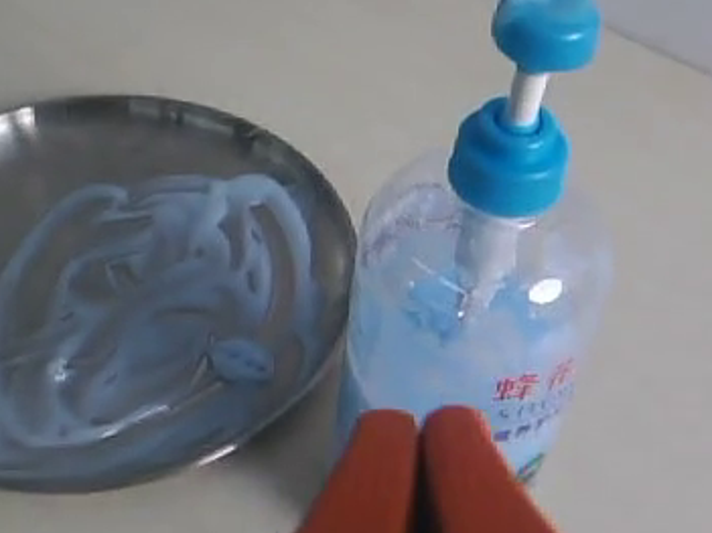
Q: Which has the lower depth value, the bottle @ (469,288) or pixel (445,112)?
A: The bottle @ (469,288)
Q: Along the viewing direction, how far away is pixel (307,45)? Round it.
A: About 68 cm
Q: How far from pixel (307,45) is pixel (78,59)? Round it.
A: About 15 cm
